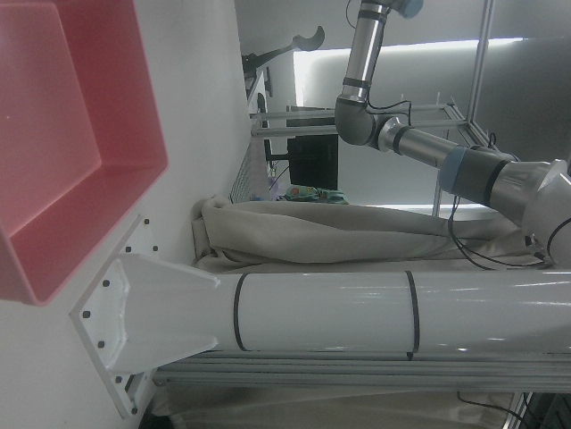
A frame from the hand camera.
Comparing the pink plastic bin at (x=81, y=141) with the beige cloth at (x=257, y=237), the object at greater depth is the beige cloth.
